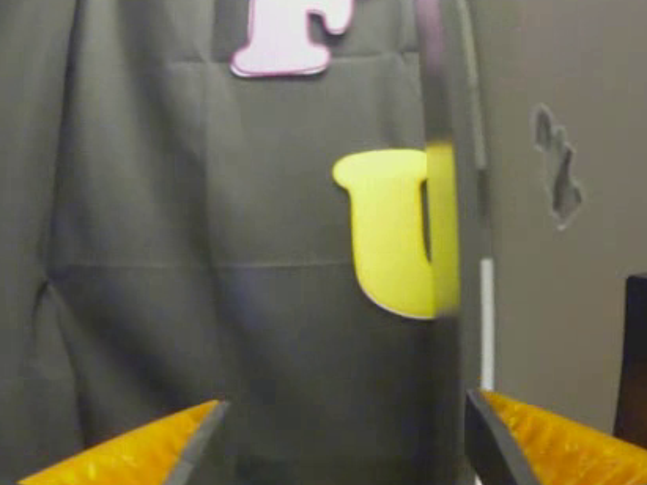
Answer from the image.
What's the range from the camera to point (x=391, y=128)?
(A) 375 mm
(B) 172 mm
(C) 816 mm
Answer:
C
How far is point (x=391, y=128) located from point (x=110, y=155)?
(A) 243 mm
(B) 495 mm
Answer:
B
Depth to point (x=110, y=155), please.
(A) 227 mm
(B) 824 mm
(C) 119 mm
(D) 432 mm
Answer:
B
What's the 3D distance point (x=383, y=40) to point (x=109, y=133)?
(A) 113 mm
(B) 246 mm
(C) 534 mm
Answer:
C
